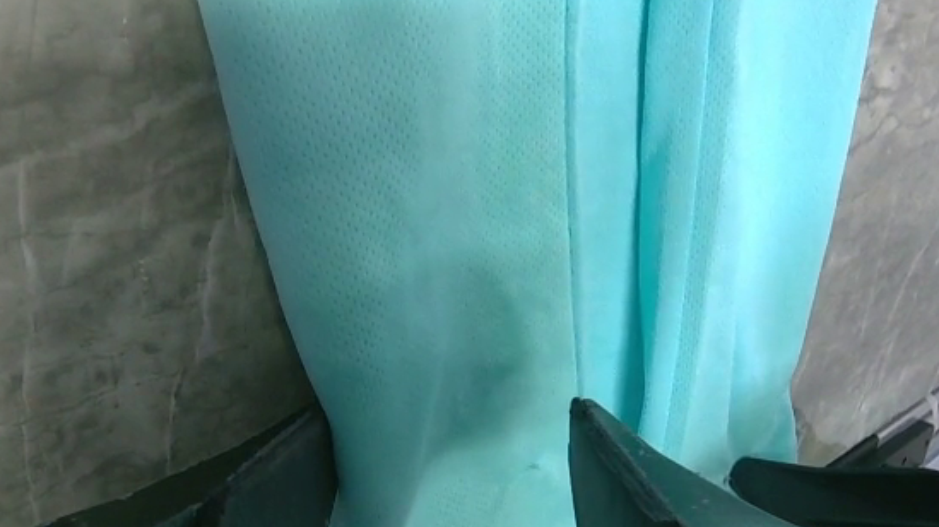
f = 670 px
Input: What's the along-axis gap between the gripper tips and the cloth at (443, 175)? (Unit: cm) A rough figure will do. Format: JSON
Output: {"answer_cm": 3}
